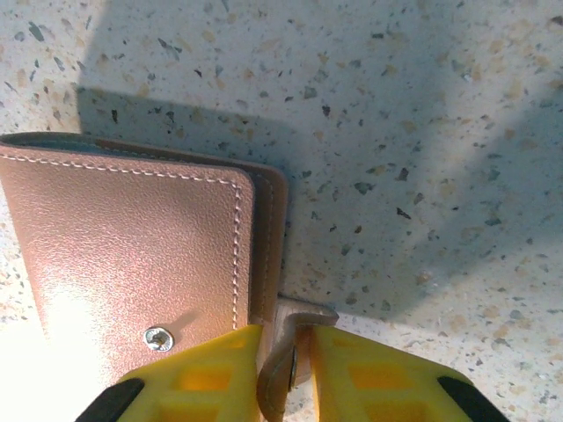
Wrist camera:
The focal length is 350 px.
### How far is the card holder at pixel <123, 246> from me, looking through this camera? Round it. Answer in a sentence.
The card holder at pixel <123, 246> lies at roughly 9 cm from the camera.

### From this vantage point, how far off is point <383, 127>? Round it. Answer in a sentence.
The range from the camera to point <383, 127> is 8 cm.

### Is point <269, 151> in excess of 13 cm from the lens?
Nope.

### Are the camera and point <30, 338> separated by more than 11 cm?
Yep.

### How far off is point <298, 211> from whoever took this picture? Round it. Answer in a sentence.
From where the picture was taken, point <298, 211> is about 9 cm away.

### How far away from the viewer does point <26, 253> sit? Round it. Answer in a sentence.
Along the camera's viewing axis, point <26, 253> is 10 cm out.

